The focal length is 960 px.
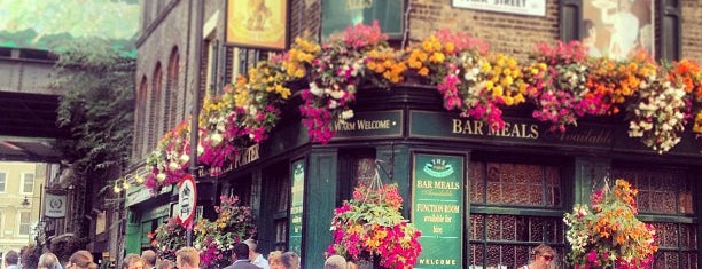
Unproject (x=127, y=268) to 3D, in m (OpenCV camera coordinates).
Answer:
(-2.33, 1.40, 10.06)

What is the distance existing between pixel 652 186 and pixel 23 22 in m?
19.7

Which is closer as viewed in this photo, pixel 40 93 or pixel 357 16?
pixel 357 16

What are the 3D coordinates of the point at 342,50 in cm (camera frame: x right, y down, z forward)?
(-10, -101, 1159)

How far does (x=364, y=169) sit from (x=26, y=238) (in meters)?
65.9

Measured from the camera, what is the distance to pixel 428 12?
12328mm

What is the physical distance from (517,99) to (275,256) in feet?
13.4

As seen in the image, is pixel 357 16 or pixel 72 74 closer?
pixel 357 16

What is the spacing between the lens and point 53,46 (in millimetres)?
26359

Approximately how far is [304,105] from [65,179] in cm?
2328

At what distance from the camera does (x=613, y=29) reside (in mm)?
13141

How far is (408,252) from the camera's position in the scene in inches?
431

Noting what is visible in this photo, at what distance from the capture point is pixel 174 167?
16.9 m

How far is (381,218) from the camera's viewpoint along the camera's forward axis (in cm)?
1099

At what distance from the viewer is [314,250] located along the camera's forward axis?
487 inches

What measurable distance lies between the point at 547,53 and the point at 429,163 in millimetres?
2011

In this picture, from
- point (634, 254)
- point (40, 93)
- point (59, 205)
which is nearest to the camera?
point (634, 254)

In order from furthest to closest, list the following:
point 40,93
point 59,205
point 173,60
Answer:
point 59,205, point 40,93, point 173,60

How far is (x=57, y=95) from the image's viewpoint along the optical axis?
27.0 m

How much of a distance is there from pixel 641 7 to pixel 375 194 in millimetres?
4854

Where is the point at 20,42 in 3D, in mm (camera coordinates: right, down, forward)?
(-9304, -2580, 27125)

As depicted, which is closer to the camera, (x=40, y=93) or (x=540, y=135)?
(x=540, y=135)

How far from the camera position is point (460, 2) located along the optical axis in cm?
1251
